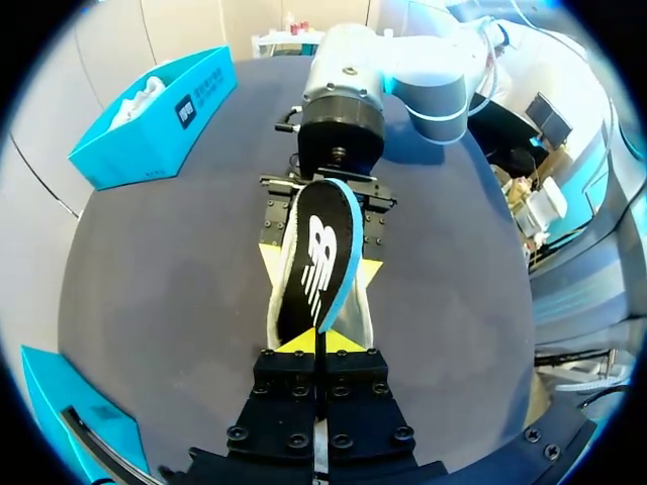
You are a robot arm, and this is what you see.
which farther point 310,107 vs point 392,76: Point 392,76
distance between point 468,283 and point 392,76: 295 mm
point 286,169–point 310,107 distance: 175 mm
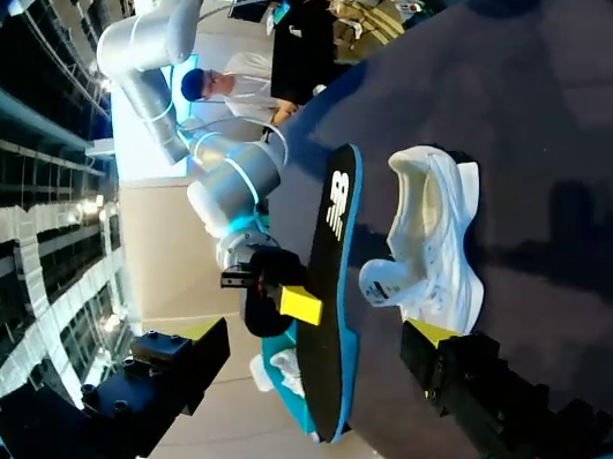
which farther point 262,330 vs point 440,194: Point 262,330
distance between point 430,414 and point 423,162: 434 mm
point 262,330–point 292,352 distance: 541 mm
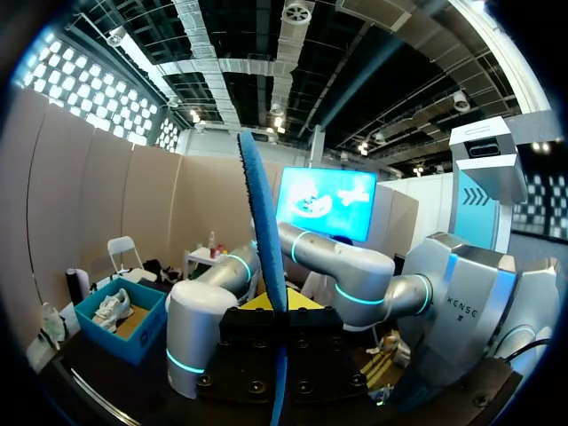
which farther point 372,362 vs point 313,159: Point 313,159
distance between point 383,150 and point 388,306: 7878 mm
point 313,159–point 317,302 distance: 5518 mm
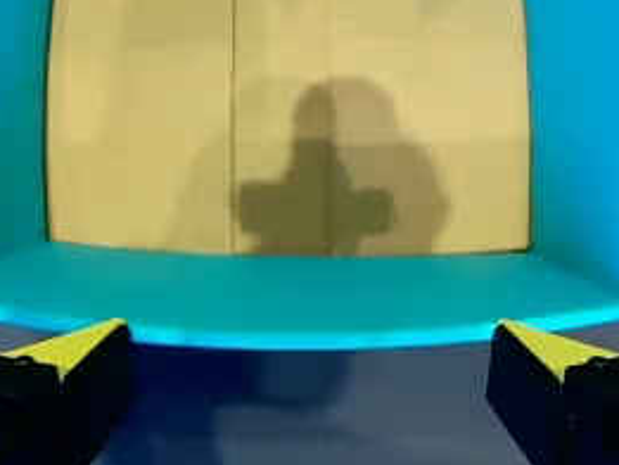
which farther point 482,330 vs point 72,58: Point 72,58
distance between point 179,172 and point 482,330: 225 mm
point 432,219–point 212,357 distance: 190 mm
